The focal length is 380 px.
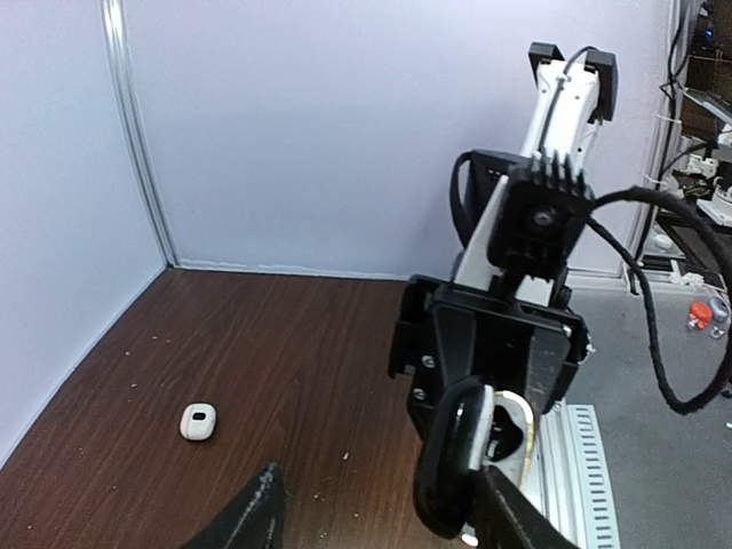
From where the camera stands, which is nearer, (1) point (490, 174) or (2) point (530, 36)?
(1) point (490, 174)

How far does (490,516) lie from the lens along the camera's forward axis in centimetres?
7.7

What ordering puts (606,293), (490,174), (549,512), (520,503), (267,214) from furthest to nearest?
1. (267,214)
2. (606,293)
3. (549,512)
4. (490,174)
5. (520,503)

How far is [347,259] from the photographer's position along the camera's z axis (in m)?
0.774

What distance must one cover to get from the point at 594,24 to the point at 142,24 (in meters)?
0.821

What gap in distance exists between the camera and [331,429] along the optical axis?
453 mm

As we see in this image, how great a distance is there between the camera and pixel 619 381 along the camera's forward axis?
46.9cm

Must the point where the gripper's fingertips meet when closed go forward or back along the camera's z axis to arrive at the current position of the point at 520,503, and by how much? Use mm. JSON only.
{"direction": "back", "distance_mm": 23}

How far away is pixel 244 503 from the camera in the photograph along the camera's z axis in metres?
0.071

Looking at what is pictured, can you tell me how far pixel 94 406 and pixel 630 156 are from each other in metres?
0.980

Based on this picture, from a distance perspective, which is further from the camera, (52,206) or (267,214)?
(267,214)

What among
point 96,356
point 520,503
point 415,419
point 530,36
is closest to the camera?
point 520,503

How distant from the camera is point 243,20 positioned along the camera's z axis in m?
0.534

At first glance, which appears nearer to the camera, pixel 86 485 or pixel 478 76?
pixel 86 485

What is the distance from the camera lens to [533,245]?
14.9cm

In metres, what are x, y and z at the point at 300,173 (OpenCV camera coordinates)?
(-0.140, -0.210, 0.687)

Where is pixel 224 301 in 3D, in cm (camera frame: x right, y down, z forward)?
(-28.3, 2.8, 68.7)

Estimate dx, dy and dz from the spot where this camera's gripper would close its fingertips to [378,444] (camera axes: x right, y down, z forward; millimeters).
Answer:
(2, 134, 338)

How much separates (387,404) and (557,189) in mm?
403

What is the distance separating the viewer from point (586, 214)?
0.431ft

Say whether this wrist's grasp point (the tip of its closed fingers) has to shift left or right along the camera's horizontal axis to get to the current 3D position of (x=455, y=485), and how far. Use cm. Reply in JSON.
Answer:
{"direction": "right", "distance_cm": 2.2}

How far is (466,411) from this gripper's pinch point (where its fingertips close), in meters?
0.035

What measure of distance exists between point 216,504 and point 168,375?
24.5 centimetres

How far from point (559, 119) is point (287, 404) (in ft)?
1.519

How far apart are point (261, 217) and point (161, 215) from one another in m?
0.266

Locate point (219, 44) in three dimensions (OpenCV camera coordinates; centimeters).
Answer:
(-28.3, -43.7, 56.3)

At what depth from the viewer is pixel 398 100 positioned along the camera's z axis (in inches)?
22.88
